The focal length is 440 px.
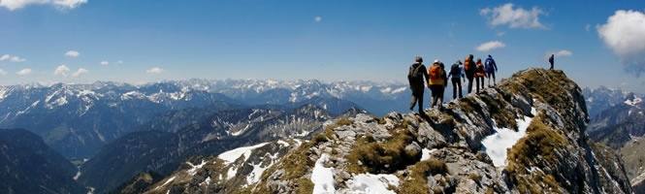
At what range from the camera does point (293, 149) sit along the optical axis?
85.6 ft

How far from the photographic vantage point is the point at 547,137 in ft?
133

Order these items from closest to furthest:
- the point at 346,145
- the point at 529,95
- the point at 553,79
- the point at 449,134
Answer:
the point at 346,145 < the point at 449,134 < the point at 529,95 < the point at 553,79

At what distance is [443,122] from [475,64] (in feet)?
43.3

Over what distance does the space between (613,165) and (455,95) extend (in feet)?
165

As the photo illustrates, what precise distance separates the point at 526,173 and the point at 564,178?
7413 mm

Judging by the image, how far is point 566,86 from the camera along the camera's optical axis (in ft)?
218

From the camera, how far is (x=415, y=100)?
30578 mm

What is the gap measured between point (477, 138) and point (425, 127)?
7605mm

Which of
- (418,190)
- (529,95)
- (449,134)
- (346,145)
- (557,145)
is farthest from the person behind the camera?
(529,95)

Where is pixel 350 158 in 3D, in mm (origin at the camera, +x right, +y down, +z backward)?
(1501, 3287, -23312)

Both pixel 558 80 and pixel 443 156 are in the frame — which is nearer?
pixel 443 156

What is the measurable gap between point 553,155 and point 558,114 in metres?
19.1

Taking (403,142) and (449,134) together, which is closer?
(403,142)

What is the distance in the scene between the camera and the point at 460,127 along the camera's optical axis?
116 ft

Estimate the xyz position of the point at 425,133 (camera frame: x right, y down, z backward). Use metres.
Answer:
(7.24, 2.56, -30.77)

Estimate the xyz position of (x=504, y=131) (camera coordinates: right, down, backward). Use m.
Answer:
(17.56, 3.32, -42.06)

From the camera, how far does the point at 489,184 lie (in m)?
25.7

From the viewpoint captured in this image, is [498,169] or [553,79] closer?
[498,169]

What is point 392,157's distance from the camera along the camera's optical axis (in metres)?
25.2

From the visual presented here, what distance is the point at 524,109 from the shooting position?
50.6 meters

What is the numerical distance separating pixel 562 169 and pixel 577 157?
245 inches

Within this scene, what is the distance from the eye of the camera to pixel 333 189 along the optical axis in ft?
63.5
